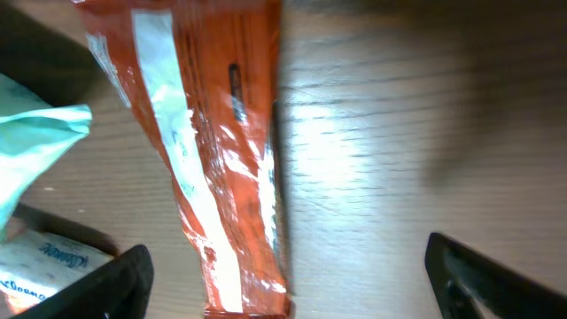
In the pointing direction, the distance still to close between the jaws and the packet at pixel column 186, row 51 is 8 millimeters.
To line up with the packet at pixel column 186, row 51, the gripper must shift left.
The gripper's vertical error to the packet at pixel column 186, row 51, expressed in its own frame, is 65 millimeters up.
